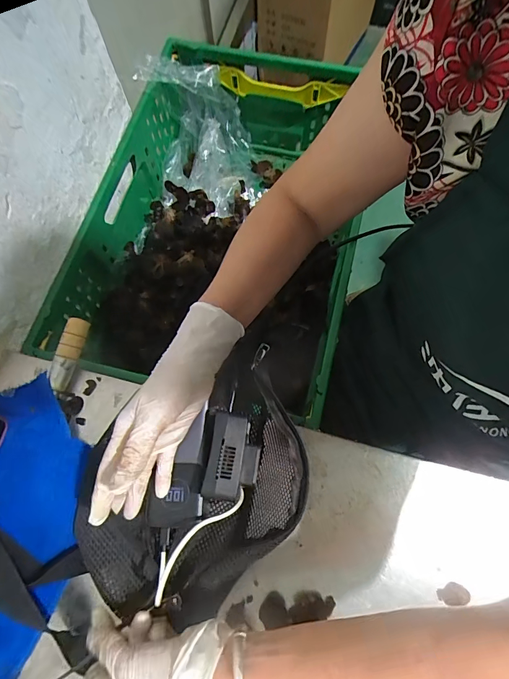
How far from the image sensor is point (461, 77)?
0.17m

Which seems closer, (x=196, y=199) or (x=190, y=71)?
(x=190, y=71)

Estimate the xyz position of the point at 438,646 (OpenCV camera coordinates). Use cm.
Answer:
(10.3, 17.1, 19.3)

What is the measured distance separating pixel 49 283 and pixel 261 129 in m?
0.51

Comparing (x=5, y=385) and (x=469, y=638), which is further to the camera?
(x=5, y=385)

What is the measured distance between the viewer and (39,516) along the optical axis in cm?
35.3

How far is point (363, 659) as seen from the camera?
0.671 ft

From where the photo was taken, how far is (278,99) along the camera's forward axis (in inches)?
24.78

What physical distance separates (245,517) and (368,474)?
0.14m

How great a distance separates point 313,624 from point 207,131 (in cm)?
76.0

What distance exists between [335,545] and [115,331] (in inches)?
17.64

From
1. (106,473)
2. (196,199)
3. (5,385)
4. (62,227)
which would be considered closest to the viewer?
(106,473)

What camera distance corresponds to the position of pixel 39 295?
460 mm

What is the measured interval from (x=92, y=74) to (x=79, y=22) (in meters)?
0.06

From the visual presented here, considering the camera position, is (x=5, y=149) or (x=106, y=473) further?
(x=5, y=149)

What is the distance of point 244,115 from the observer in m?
0.68

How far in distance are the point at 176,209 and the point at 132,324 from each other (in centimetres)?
26.0

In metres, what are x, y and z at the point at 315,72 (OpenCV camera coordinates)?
(0.097, -0.425, 0.551)

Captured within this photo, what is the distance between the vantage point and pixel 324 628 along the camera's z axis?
0.24 metres

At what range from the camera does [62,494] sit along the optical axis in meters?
0.36

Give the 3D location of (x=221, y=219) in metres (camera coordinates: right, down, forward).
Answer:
(-0.064, -0.235, 0.679)

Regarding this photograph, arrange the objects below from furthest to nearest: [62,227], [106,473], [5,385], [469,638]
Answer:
[62,227] → [5,385] → [106,473] → [469,638]

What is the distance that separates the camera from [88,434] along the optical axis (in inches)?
15.34
